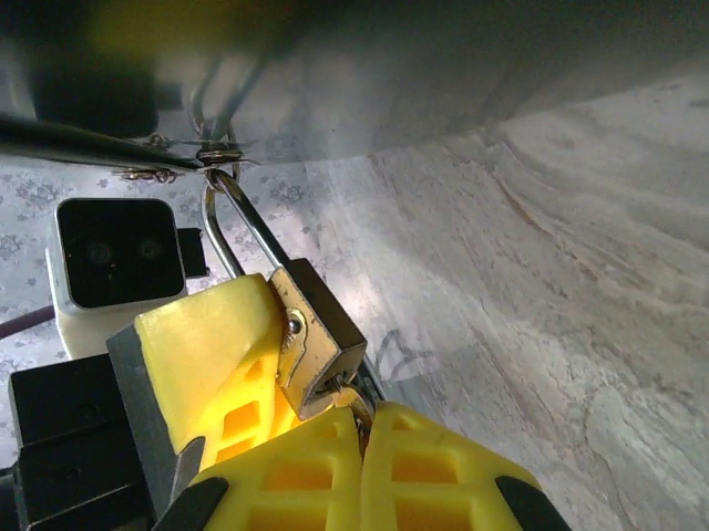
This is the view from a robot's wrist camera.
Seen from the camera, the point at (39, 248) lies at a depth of 22.3 in.
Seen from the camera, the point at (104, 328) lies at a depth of 6.3 in.
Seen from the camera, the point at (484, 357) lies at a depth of 6.0 in.
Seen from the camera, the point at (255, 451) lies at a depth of 2.8 in.
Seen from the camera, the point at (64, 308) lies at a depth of 6.0 in.
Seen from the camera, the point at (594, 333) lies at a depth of 3.7 in.
